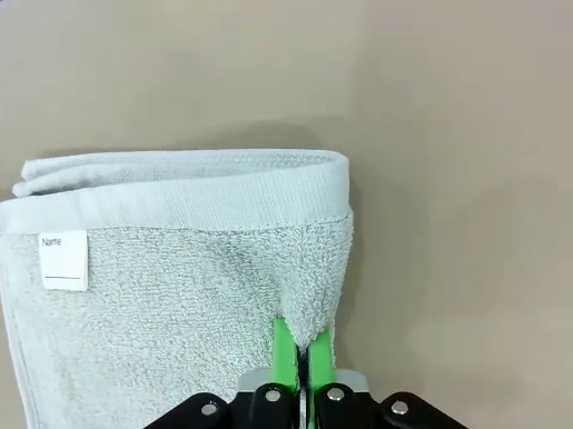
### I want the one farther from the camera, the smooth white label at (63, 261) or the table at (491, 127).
The smooth white label.

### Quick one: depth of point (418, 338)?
Approximately 159 millimeters.

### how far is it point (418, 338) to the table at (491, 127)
Approximately 91 millimeters.

